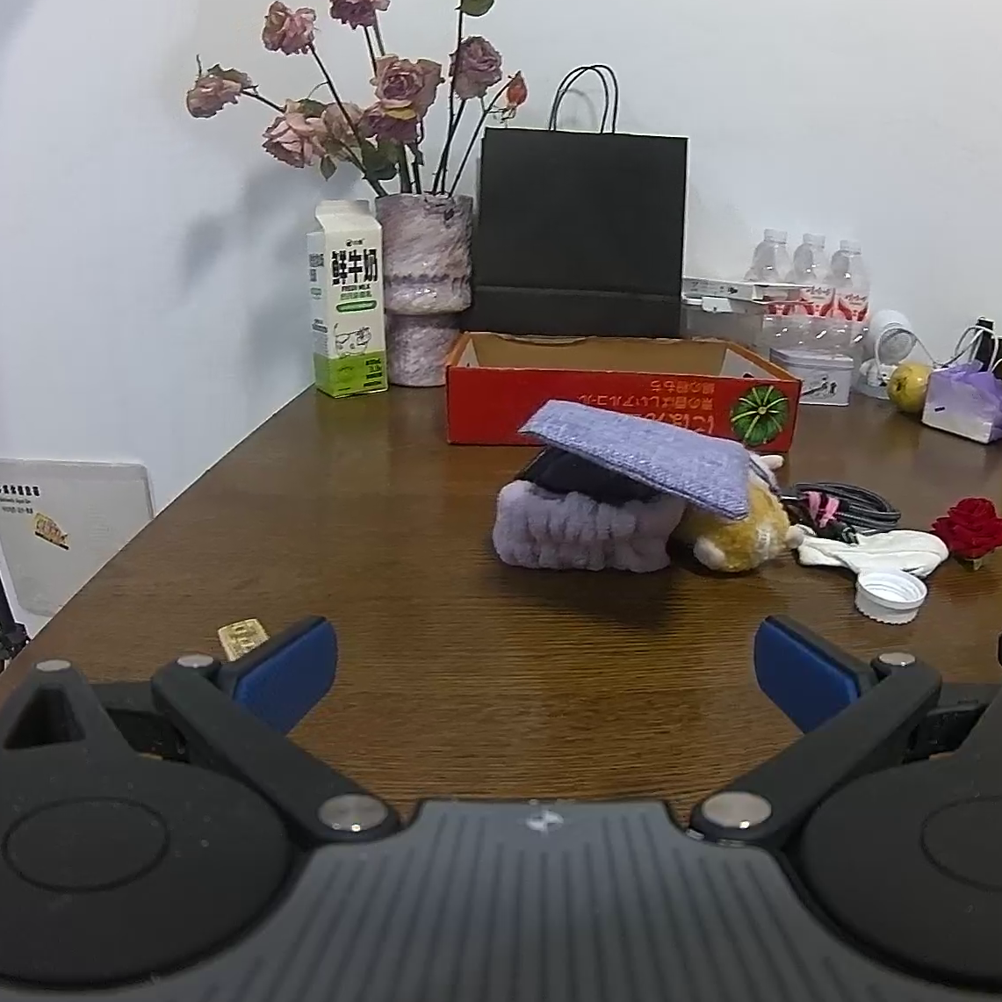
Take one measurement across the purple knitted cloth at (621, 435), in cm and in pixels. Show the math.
Physical size ~ 9.6 cm
Edge pixels: (544, 404), (748, 488)
Size in the image = sqrt((748 - 544)**2 + (488 - 404)**2) = 221 px
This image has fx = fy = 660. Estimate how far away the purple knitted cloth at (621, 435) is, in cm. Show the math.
Distance from the camera = focal length * physical size / size in the image = 660 * 9.6 / 221 = 28.7 cm
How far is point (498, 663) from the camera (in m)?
0.290
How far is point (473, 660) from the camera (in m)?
0.291
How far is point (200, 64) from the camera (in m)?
0.750
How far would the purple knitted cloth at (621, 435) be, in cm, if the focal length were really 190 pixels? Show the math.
Distance from the camera = focal length * physical size / size in the image = 190 * 9.6 / 221 = 8.3 cm
